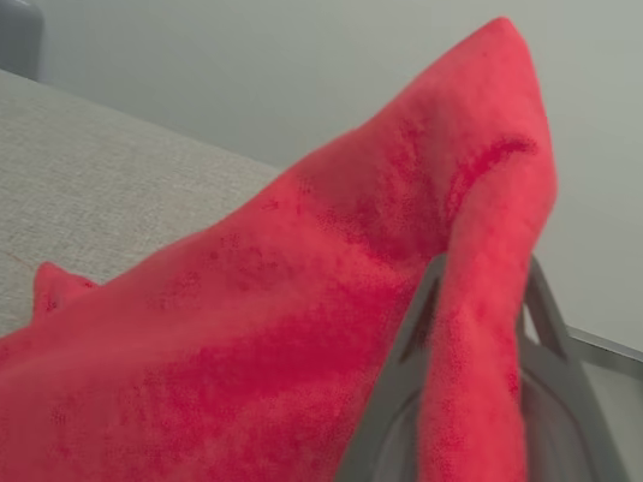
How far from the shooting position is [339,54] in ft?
2.04

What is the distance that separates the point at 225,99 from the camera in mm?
678

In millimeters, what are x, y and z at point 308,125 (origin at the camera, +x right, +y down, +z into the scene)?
(-15, -130, 683)

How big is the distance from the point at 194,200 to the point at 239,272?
214mm

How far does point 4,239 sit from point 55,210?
28 millimetres

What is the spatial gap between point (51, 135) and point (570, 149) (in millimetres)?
522

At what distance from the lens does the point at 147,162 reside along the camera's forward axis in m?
0.35

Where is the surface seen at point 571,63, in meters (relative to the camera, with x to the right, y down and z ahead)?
(0.259, -0.189, 0.582)

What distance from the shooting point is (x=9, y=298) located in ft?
0.85

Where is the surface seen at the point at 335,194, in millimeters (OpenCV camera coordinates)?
(3, -10, 125)

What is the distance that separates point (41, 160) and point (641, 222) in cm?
65.9

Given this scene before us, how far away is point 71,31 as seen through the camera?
2.140 feet

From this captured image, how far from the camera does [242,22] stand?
617mm

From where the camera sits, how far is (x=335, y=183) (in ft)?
0.41

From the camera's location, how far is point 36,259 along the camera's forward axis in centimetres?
27.7

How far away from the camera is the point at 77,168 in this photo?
0.33 meters
